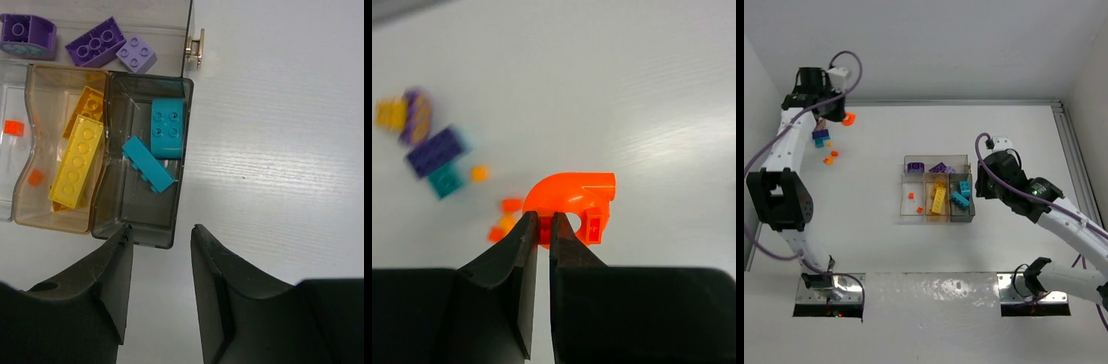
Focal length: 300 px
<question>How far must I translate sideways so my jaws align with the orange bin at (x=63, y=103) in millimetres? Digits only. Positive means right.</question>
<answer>-116</answer>
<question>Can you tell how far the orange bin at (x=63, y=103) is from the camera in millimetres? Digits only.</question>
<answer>351</answer>
